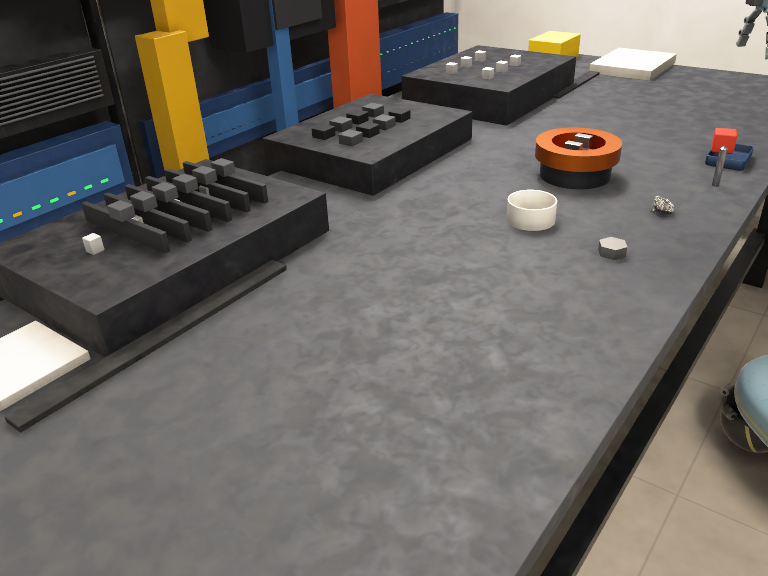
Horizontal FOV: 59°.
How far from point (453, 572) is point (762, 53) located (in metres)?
3.68

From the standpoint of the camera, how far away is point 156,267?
1.19 metres

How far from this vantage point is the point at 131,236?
50.25 inches

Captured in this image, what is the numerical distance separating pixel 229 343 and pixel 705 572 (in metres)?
1.23

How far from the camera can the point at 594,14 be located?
3.94 metres

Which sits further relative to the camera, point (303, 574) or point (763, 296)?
point (763, 296)

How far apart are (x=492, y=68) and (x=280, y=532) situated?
5.433ft

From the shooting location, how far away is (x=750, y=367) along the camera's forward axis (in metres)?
1.80

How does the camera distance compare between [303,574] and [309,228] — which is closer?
[303,574]

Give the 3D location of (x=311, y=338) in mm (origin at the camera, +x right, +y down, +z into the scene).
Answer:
(-121, 85, 1144)

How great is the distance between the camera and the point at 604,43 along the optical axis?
13.061ft

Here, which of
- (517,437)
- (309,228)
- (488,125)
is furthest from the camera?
(488,125)

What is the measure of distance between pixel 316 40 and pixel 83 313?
142.7cm

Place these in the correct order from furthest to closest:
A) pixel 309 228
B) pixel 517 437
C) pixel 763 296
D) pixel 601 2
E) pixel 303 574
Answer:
pixel 601 2
pixel 763 296
pixel 309 228
pixel 517 437
pixel 303 574

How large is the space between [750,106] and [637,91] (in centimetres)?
34.4

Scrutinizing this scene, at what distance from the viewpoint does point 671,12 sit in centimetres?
369.6

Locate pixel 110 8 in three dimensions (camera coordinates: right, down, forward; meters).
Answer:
(-0.651, -0.666, 1.628)

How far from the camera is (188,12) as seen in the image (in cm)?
157.8

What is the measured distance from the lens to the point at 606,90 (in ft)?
7.50

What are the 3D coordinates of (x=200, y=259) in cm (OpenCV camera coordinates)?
(-32.4, -5.0, 120.8)

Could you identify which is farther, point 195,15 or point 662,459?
point 662,459

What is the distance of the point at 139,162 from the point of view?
181.4cm

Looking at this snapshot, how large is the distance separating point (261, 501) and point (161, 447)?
0.18m
